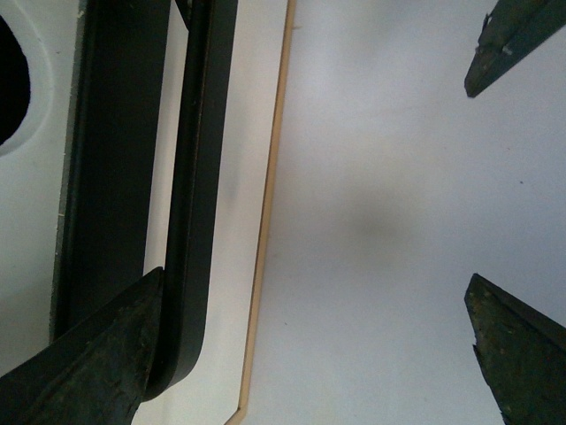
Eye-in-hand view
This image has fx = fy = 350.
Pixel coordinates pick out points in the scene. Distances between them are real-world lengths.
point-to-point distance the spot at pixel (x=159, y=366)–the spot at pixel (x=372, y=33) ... 24.1 cm
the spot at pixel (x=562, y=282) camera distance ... 19.7 cm
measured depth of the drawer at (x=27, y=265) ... 8.8 cm
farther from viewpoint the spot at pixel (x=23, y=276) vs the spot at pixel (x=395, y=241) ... The spot at pixel (x=395, y=241)
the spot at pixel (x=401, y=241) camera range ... 22.9 cm
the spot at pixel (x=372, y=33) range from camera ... 24.0 cm
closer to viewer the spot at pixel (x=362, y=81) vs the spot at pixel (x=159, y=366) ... The spot at pixel (x=159, y=366)
